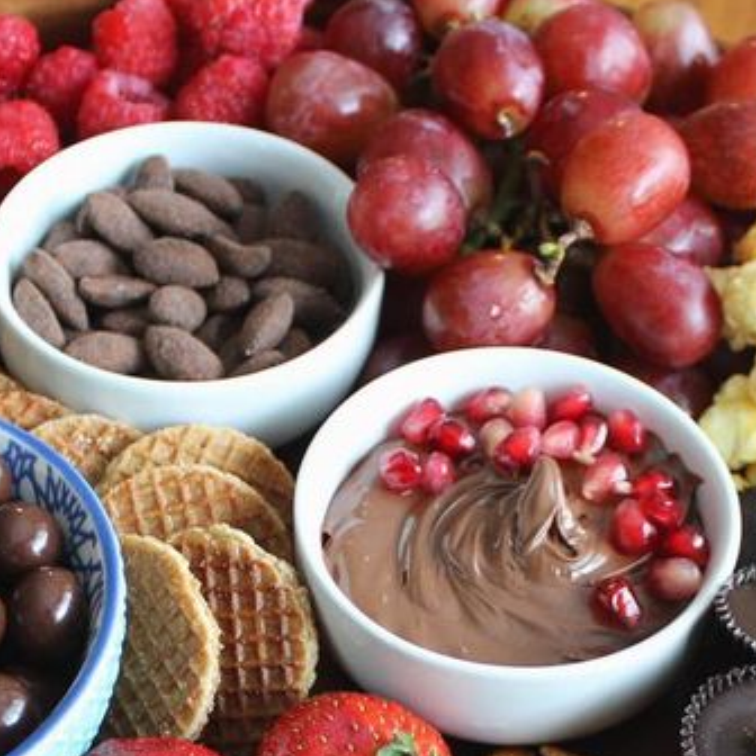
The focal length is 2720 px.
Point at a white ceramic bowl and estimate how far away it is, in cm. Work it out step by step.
Position in the image: (505, 682)
Edges: (361, 390), (635, 709)
Size in the image = sqrt((635 - 361)^2 + (709 - 390)^2) = 421 px
Real size ≈ 9.2 cm
Distance from the camera = focal length * real size / size in the image = 2720 * 9.2 / 421 = 59.4 cm
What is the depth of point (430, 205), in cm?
62.7
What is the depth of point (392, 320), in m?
0.671
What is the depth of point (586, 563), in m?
0.599
